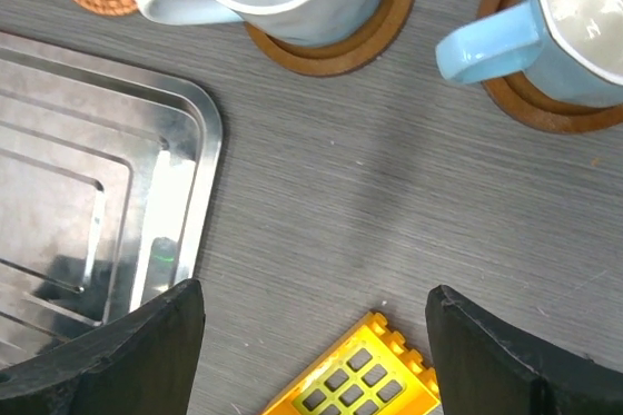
[request] Would the gripper have to move left or right to meet the metal tray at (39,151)?
A) right
B) left
[reply] B
[request] Compute the depth of the metal tray in camera coordinates.
A) 11.0 cm
B) 6.1 cm
C) 35.5 cm
D) 19.7 cm
[reply] C
[request] left/right distance from the fingertips to the brown coaster at (327,61)
[reply] Right: 0.6 cm
[request] How far does the hand need to go straight ahead to be even with the brown coaster at (327,61)?
A) 12.5 cm
B) 8.5 cm
C) 18.3 cm
[reply] C
